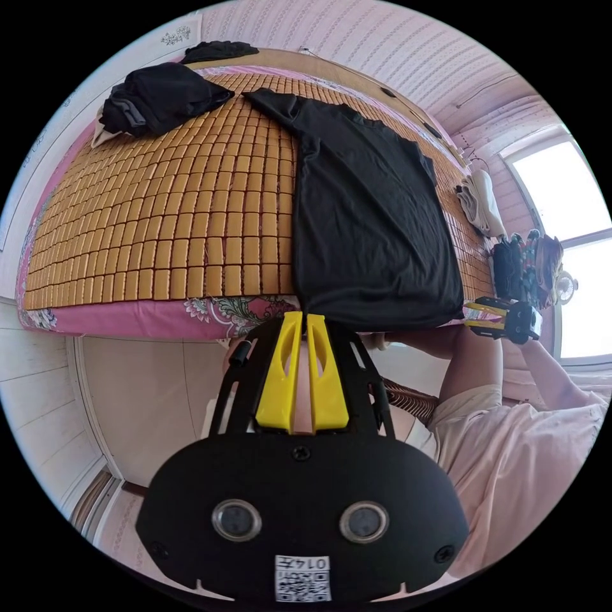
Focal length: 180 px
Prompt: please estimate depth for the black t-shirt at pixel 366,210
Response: 31 cm

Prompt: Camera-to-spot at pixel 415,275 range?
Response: 35 cm

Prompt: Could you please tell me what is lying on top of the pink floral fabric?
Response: A mat of small tiles

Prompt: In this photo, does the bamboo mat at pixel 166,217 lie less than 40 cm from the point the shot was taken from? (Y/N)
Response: Y

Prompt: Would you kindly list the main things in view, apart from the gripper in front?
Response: Tiled mat, black clothes, window, person

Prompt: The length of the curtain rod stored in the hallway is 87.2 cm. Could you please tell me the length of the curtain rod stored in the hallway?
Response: The curtain rod stored in the hallway is 87.2 cm long.

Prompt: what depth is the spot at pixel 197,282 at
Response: 21 cm

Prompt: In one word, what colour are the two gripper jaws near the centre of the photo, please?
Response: Yellow

